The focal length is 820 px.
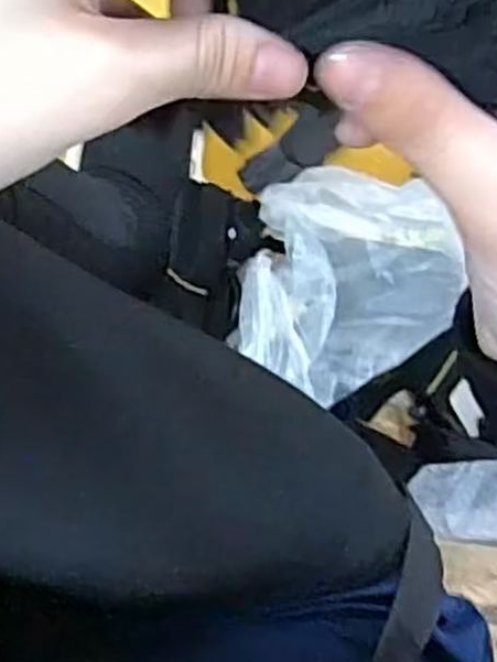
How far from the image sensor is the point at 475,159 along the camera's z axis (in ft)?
0.612

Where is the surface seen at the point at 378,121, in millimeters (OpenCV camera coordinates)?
(29, -48, 188)

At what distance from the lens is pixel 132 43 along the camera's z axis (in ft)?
0.555

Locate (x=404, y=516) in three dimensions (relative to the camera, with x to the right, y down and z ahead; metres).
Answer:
(0.081, 0.097, 0.456)

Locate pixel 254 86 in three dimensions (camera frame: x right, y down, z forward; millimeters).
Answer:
(1, -58, 191)

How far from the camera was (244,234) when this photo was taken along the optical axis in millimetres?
607

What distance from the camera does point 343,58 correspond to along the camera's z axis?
0.604ft

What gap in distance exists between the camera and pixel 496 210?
18.9cm

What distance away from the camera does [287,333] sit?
56.0cm

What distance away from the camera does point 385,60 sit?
183 millimetres

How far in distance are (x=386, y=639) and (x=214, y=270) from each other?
0.294m

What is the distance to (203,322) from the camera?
59.8cm

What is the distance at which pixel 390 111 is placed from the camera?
0.610 feet
